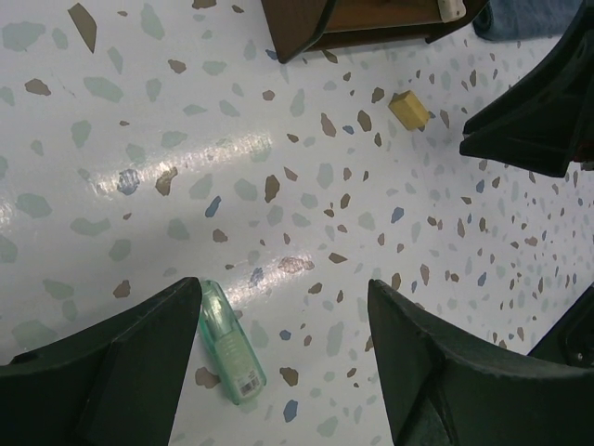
| real distance the surface at <283, 32> to the surface at <537, 249> | 41.3 cm |
| the surface at <537, 249> range from camera | 46.2 cm |
| depth to the surface at <390, 349> | 11.2 cm |
| the surface at <162, 44> depth estimate | 22.8 cm |
| depth at the surface at <283, 32> | 25.6 cm |
| the surface at <355, 336> distance from viewpoint | 30.2 cm |
| camera-to-surface at <169, 370> distance | 11.3 cm |
| the surface at <413, 247> distance from viewpoint | 34.2 cm |
